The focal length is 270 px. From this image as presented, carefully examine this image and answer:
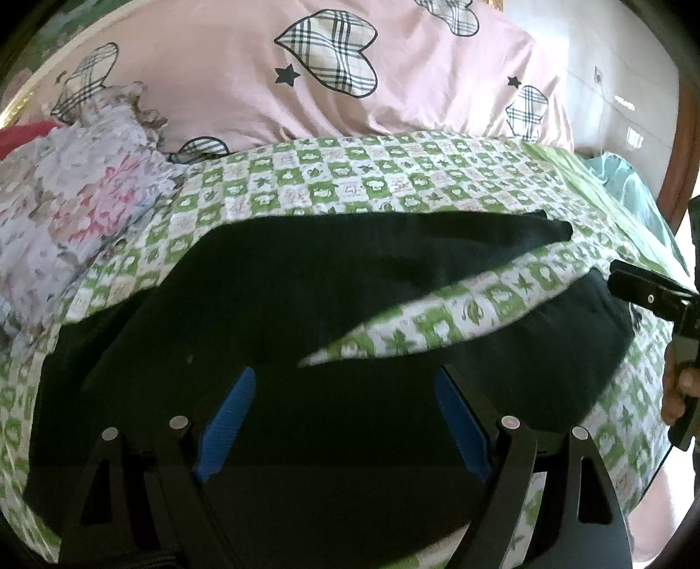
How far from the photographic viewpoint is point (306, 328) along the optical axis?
0.22 metres

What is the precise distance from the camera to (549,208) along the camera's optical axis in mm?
350

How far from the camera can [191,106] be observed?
32.7cm

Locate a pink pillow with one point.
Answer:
(306,86)

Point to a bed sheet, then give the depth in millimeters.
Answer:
(393,175), 395 millimeters

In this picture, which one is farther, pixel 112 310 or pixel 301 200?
pixel 301 200

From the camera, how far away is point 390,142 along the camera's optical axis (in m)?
0.46

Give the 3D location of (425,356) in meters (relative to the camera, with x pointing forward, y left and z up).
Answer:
(0.197, -0.062, -0.048)

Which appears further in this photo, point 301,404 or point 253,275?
point 253,275

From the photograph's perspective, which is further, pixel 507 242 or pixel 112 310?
pixel 507 242

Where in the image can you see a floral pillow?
(66, 209)

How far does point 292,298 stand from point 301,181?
0.709ft

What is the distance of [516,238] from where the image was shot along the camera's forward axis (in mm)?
266

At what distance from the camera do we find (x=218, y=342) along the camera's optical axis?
0.20m

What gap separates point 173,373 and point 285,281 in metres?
0.12

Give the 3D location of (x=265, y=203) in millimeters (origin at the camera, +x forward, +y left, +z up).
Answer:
(333, 104, 120)

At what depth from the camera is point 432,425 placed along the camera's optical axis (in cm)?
15.7

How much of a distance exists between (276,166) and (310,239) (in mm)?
217

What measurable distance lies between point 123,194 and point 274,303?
0.32 m

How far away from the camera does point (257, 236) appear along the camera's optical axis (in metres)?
0.22
